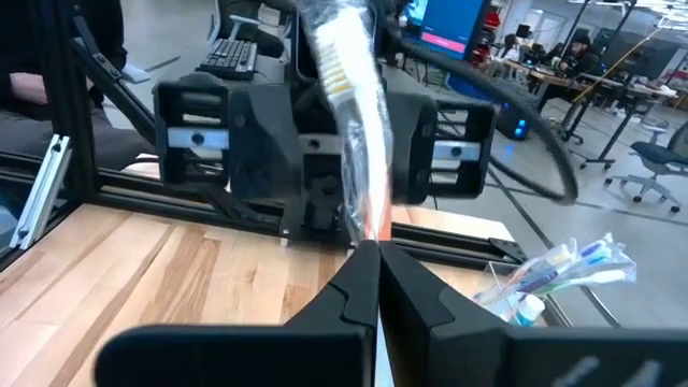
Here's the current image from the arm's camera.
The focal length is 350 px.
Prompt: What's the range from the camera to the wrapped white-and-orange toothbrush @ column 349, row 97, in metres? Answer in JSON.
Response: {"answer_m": 0.13}

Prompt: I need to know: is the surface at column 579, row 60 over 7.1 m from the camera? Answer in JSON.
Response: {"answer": false}

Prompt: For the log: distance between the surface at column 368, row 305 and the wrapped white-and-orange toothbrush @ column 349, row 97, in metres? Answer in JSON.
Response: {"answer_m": 0.08}

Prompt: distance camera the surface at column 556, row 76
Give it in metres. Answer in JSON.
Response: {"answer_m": 4.46}

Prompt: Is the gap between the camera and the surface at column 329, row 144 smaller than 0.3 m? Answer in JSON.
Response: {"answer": true}

